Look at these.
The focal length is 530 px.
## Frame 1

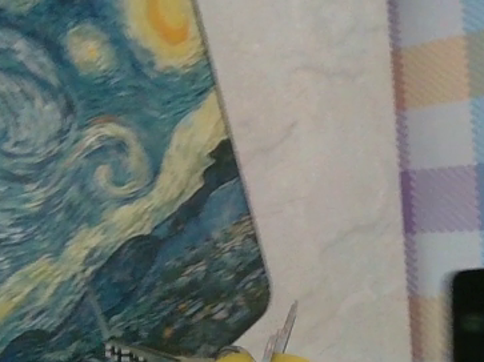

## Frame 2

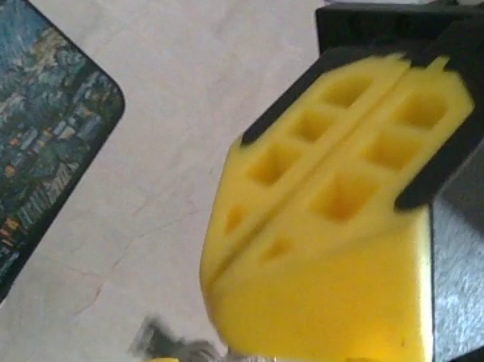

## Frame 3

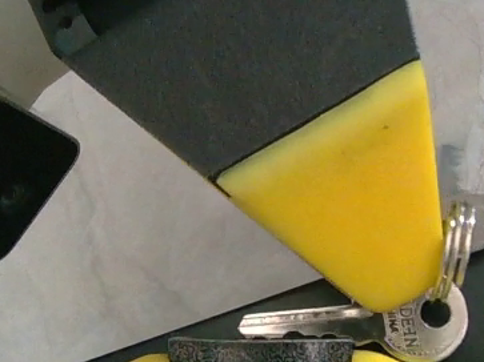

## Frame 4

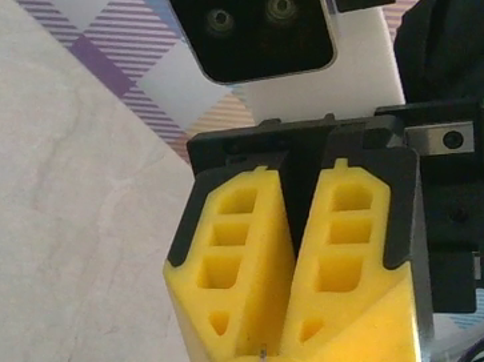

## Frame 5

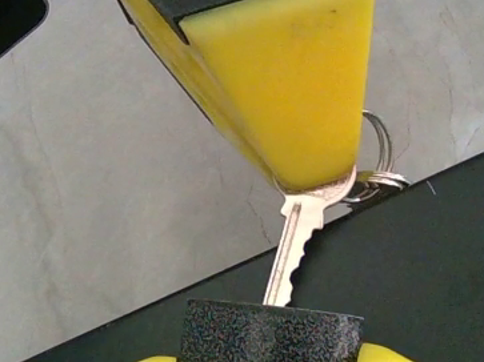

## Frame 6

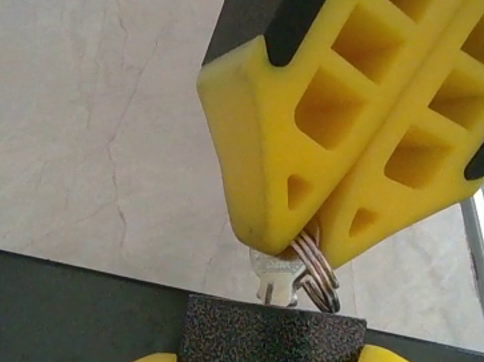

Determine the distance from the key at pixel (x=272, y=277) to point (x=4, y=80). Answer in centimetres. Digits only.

27.9

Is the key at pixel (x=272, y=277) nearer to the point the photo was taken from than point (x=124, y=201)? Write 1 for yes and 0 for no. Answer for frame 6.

1

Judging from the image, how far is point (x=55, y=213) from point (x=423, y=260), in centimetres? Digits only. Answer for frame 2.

19.1

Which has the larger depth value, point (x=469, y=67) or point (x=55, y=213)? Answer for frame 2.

point (x=55, y=213)

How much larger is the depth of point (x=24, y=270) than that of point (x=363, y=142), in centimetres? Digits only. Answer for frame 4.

25.6

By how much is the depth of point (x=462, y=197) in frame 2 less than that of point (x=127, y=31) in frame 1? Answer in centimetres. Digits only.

13.4

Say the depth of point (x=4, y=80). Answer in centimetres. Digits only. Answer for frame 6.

32.0

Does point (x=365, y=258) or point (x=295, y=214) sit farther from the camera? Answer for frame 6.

point (x=365, y=258)

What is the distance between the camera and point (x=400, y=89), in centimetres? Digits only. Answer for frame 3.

7.5

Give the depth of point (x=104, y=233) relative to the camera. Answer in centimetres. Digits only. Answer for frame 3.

32.4

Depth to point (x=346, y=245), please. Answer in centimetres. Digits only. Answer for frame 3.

8.1

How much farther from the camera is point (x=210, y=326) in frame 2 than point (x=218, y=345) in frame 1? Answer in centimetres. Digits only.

14.5

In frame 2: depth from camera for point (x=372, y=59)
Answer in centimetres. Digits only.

11.6

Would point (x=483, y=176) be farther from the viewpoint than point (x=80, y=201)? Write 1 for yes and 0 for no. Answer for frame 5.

0

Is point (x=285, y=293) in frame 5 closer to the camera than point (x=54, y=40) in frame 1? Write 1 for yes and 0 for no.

1

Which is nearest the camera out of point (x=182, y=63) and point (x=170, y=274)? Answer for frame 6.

point (x=170, y=274)

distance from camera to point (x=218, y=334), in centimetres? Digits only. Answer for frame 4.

11.1

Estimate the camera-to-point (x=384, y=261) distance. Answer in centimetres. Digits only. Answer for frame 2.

8.2

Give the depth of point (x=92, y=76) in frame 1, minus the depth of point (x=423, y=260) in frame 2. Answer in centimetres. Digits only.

12.1

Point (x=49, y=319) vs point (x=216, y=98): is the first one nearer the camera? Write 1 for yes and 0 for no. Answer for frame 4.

1

